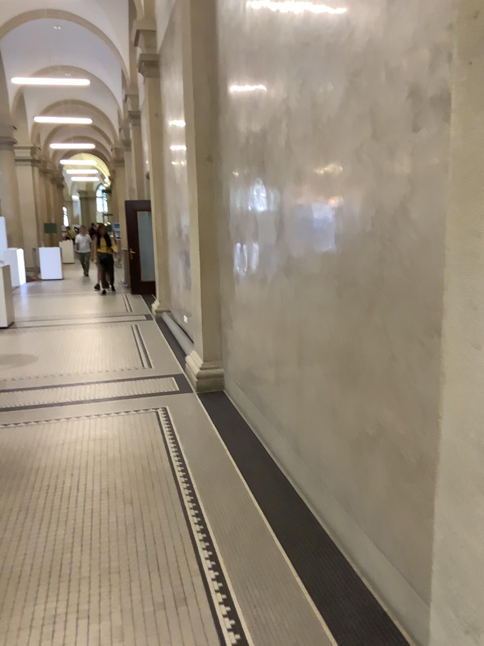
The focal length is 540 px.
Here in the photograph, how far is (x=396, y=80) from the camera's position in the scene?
1867 mm

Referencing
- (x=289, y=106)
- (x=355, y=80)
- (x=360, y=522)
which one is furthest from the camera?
(x=289, y=106)

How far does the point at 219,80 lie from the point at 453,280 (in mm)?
3815

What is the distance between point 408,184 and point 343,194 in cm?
53

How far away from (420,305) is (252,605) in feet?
4.63

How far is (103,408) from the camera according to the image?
4648 millimetres

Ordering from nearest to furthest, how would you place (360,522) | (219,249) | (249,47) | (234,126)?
1. (360,522)
2. (249,47)
3. (234,126)
4. (219,249)

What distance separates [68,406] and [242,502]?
2.28m

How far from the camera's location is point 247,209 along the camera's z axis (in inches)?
151

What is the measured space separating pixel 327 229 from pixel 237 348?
211 centimetres

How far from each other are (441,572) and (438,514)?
17 centimetres

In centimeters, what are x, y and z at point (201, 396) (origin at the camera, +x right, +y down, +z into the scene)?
(-38, 69, 495)

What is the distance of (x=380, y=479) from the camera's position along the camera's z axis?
2168 millimetres

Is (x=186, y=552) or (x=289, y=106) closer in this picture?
(x=186, y=552)

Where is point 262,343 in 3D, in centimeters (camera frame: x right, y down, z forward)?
(13, 15, 371)

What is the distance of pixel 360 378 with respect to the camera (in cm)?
230

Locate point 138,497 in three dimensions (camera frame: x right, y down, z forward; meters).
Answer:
(-0.61, 1.02, 3.12)

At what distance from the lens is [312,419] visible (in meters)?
2.88

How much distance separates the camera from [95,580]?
240 cm

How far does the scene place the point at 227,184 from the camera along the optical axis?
14.8ft

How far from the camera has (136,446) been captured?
3836mm

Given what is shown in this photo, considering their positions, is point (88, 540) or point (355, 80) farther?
point (88, 540)

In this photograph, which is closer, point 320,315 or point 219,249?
point 320,315
